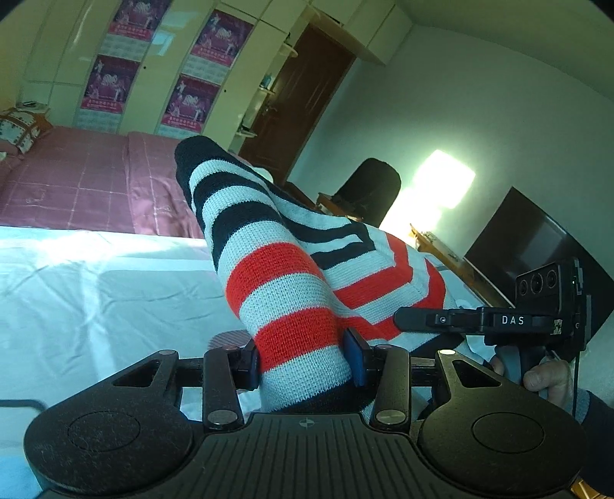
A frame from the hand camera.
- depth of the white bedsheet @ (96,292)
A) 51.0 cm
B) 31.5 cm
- B
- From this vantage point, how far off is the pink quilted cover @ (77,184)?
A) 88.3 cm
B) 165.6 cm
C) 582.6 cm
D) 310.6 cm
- A
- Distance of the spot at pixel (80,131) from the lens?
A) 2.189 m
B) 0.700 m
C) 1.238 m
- C
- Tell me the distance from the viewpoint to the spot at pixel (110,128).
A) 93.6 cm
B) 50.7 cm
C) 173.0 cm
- C
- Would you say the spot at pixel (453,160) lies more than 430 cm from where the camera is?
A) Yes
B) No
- B
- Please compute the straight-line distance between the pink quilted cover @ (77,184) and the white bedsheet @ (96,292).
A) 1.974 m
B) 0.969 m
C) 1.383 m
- B
